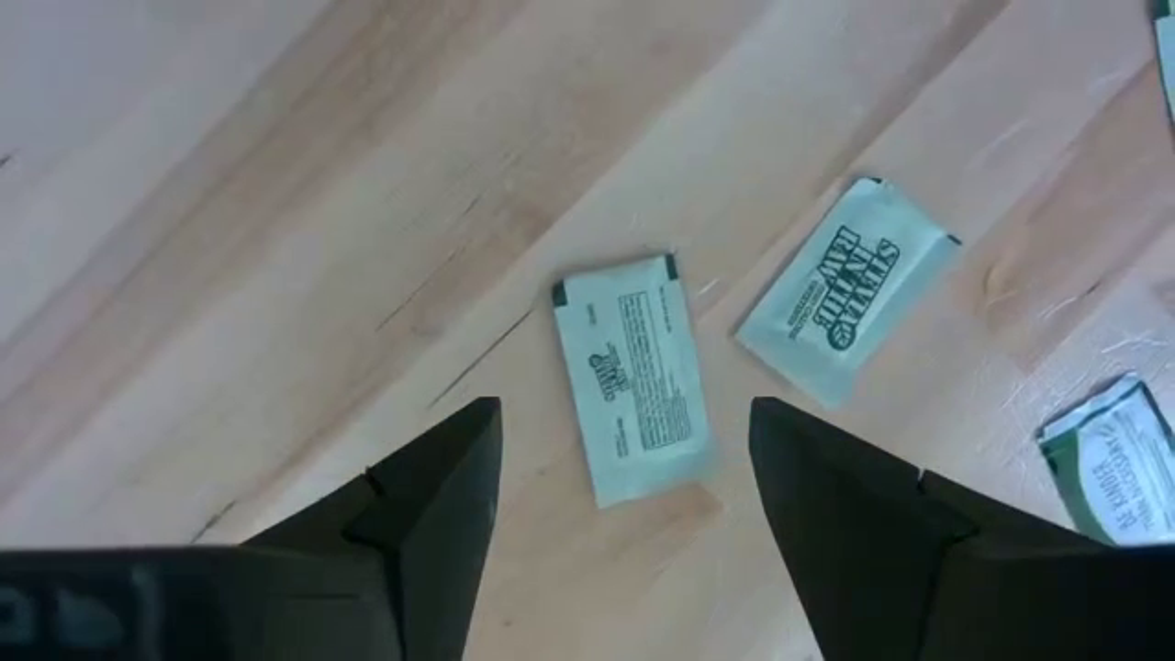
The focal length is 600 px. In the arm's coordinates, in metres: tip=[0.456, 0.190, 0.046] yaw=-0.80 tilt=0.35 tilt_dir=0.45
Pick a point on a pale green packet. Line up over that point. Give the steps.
Pale green packet: pixel (1107, 441)
Going straight down, the gripper lands at: (598, 394)
Gap right in the picture: about 0.164 m
Gap up in the picture: about -0.019 m
Picture right, in the arm's axes = (cos(yaw), sin(yaw)) = (cos(-0.80), sin(-0.80)) = (0.697, -0.717)
Picture up, in the arm's axes = (-sin(yaw), cos(yaw)) = (0.717, 0.697)
Move = gap right * picture right + gap up * picture up = 0.164 * (0.697, -0.717) + (-0.019) * (0.717, 0.697) = (0.101, -0.131) m
New position = tip + move = (0.456, 0.190) + (0.101, -0.131) = (0.557, 0.059) m
Length of the move = sqrt(0.101^2 + (-0.131)^2) = 0.165 m
Lined up already (within 0.02 m)? 0.165 >= 0.02, so no
